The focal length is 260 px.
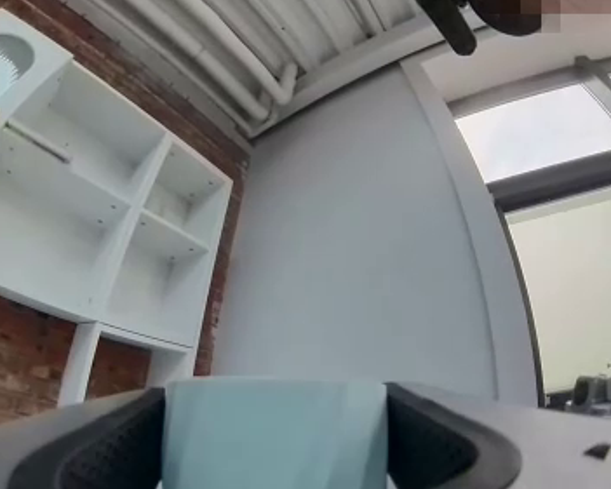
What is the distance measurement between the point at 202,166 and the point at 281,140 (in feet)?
2.70

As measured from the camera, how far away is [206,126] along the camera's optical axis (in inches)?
55.61

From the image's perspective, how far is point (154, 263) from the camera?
2.844ft

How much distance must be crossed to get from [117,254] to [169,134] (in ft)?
1.52

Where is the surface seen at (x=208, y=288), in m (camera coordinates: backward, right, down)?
(-0.776, -0.305, 0.135)

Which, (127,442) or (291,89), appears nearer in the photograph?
(127,442)

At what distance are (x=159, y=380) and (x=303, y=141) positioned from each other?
134.6cm

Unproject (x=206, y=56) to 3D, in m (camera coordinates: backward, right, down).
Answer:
(-1.082, -0.456, -0.925)

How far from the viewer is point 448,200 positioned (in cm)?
83.0

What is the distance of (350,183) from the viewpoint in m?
1.10

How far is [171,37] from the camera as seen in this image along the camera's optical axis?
38.16 inches

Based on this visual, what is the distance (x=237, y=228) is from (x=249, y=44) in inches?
44.50

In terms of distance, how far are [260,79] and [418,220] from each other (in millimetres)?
1020

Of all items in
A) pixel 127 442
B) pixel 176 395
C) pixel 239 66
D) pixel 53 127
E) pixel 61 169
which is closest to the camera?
pixel 127 442

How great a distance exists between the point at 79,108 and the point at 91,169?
0.21 meters

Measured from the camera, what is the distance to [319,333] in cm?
85.7

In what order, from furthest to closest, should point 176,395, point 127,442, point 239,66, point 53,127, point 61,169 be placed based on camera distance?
point 239,66, point 53,127, point 61,169, point 176,395, point 127,442

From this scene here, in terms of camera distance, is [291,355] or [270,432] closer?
[270,432]

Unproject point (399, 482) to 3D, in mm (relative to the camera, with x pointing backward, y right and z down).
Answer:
(-74, 38, 88)

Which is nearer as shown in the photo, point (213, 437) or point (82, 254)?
point (213, 437)

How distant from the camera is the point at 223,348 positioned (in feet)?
3.45

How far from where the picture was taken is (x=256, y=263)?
1.19 metres

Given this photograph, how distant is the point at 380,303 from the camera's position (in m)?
0.80
